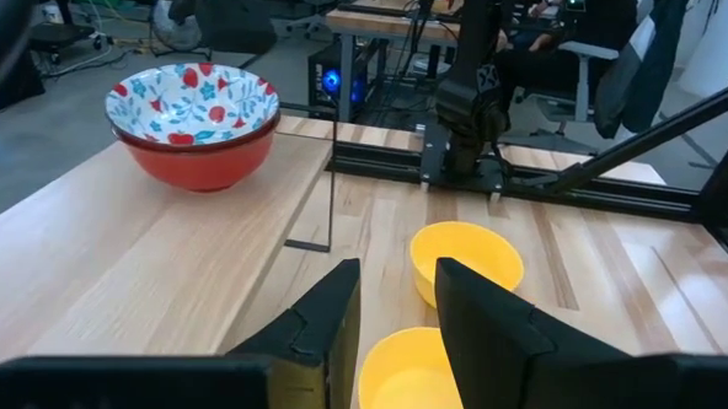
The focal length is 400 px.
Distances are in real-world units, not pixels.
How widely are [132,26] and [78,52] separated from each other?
65.1 cm

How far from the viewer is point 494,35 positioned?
19.21 inches

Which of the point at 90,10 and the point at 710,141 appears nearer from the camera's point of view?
the point at 710,141

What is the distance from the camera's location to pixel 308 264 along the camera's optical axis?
0.47 m

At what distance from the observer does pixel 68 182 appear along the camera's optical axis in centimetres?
31.5

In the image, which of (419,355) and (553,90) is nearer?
(419,355)

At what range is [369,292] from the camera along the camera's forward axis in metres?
0.44

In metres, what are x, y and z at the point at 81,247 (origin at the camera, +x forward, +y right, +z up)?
(0.256, -0.183, -0.028)

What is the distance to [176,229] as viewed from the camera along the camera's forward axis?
277 mm

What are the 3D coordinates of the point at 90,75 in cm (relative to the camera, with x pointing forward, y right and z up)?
(320.2, -221.1, 104.3)

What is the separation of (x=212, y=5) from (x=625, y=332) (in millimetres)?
493

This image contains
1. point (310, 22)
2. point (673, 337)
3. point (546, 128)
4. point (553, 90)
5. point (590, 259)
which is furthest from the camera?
point (310, 22)

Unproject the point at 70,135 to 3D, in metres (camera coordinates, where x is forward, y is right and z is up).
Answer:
(2.383, -1.767, 0.415)

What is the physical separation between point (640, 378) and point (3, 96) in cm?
357.7

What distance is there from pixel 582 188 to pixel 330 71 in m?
2.00

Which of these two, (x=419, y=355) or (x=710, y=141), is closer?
(x=419, y=355)

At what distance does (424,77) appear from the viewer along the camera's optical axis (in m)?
3.00

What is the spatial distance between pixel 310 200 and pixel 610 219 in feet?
1.44

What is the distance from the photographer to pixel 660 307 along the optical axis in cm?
44.0

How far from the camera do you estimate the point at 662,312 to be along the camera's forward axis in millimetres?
435

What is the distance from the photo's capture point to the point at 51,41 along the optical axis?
10.476ft

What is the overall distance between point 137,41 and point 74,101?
4.057 ft

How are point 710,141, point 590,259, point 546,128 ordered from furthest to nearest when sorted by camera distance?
point 710,141, point 546,128, point 590,259
